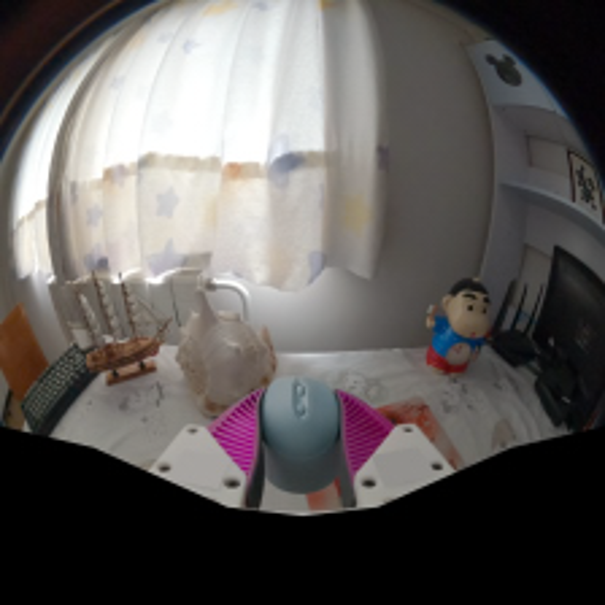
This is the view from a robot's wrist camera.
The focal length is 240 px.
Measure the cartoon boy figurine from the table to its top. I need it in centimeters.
20.9
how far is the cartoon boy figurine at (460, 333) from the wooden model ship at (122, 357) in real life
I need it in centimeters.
67.1
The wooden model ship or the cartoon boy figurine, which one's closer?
wooden model ship
